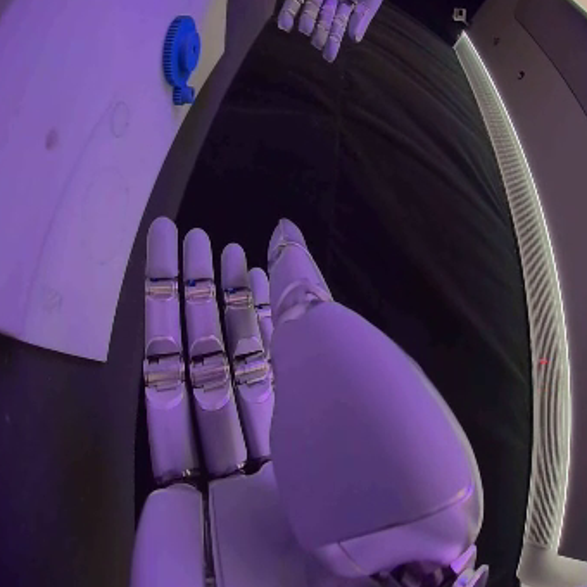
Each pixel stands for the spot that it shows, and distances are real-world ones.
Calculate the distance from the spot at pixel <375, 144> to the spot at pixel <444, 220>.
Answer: Approximately 39.5cm
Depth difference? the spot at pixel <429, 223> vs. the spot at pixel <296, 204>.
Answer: Approximately 13.9cm
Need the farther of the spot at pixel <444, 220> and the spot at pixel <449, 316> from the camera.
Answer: The spot at pixel <444, 220>
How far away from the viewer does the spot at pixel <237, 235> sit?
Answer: Approximately 61.6cm
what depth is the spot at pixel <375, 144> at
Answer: Approximately 85.3cm
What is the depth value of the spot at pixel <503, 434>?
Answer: Approximately 68.4cm
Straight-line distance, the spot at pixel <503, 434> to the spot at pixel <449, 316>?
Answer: Approximately 55.3cm
